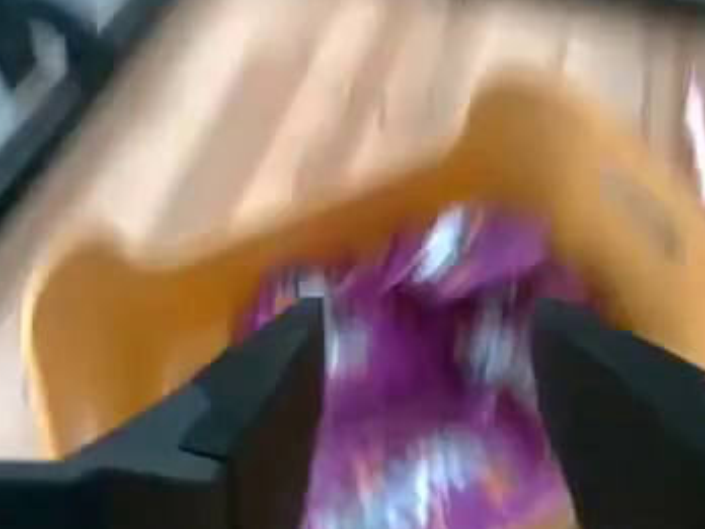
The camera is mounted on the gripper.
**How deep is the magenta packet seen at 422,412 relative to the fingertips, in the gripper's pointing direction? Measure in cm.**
8.0

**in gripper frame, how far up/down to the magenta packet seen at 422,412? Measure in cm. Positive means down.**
7.7

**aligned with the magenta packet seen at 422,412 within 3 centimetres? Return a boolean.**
false

